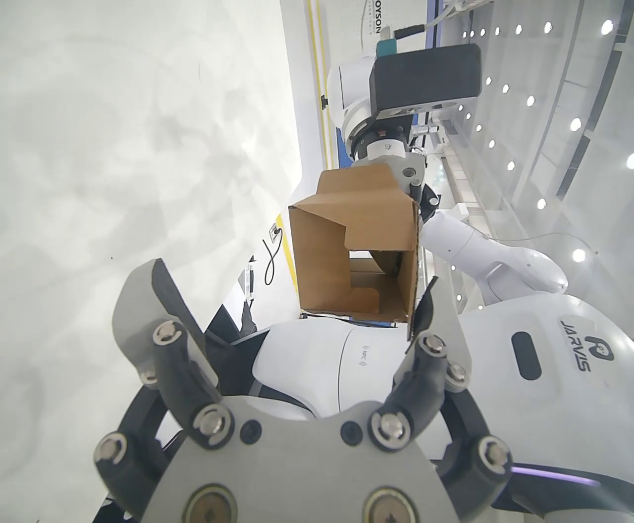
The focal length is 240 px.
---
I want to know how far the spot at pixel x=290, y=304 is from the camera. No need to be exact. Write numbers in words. two thousand two hundred eighty-one millimetres
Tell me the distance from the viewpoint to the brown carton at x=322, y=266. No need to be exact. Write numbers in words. one hundred sixty-five millimetres
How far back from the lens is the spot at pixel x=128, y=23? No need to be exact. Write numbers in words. two hundred three millimetres
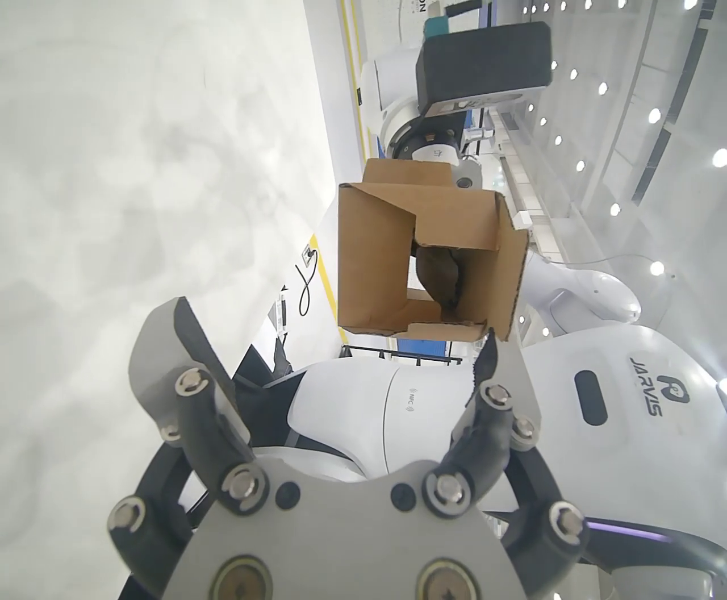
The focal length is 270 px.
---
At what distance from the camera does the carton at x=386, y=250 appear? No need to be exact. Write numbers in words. one hundred thirty-six millimetres
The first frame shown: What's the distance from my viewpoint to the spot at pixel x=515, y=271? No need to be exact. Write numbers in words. four hundred fifty-four millimetres
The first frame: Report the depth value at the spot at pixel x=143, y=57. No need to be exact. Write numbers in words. two hundred twenty-five millimetres
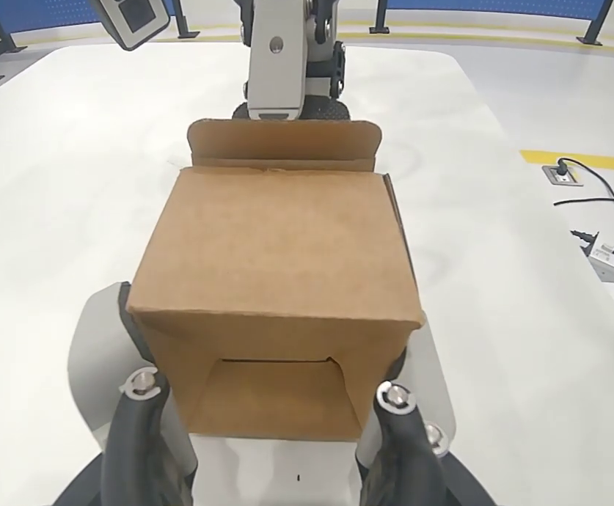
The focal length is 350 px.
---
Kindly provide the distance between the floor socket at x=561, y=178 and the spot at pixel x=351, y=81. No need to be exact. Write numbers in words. one thousand three hundred thirty-one millimetres
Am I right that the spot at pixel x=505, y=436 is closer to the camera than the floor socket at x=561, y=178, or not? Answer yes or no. yes
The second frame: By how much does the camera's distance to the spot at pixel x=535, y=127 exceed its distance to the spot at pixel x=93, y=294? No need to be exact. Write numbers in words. five thousand five hundred ninety-five millimetres
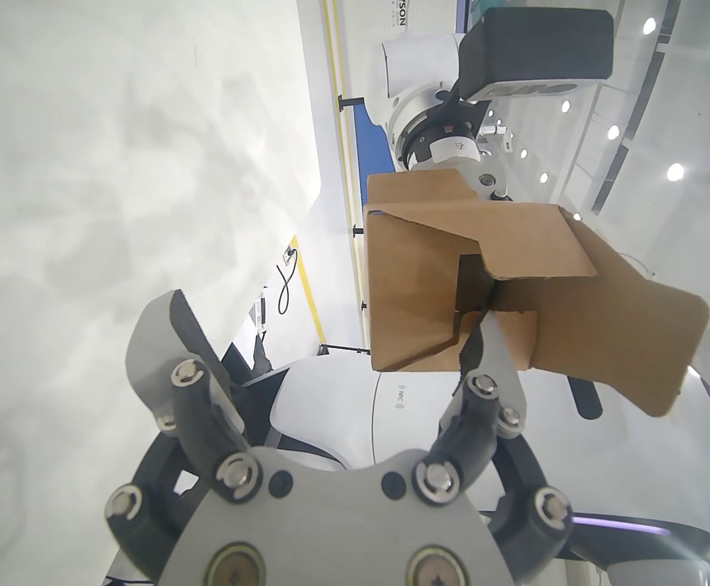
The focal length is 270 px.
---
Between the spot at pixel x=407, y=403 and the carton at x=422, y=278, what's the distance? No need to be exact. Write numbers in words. three hundred twenty-seven millimetres
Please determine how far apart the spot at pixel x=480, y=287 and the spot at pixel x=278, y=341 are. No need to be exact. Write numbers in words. one thousand six hundred eighty-four millimetres
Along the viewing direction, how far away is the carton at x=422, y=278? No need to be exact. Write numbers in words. one hundred sixteen millimetres
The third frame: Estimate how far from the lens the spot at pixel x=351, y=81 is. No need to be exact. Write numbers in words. four hundred fifty-four millimetres
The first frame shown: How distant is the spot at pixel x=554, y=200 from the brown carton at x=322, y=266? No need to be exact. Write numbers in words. five thousand eight hundred sixty-six millimetres
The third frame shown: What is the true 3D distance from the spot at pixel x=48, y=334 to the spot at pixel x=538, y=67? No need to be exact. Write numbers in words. two thousand eight hundred forty-three millimetres
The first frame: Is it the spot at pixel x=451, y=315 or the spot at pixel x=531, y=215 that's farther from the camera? the spot at pixel x=531, y=215
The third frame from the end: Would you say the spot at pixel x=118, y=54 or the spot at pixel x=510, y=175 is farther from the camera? the spot at pixel x=510, y=175
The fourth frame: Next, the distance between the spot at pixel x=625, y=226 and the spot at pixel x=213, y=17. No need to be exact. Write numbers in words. five thousand four hundred sixty-eight millimetres
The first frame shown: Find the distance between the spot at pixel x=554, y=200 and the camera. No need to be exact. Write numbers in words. three thousand eight hundred sixty-two millimetres
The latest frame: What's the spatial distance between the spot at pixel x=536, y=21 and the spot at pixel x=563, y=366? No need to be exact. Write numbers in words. one hundred forty-nine millimetres
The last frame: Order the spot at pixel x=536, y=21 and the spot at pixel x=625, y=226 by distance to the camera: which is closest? the spot at pixel x=536, y=21
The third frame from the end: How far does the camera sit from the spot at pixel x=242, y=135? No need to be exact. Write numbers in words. three hundred fifty-two millimetres
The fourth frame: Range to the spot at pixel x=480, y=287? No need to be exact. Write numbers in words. one hundred sixty-one millimetres
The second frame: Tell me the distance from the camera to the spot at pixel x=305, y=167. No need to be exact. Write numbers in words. five hundred thirty-two millimetres
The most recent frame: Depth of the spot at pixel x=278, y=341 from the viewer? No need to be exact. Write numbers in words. one thousand seven hundred forty-five millimetres
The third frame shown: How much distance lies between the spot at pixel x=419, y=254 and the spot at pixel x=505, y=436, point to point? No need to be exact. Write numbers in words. one hundred twenty millimetres
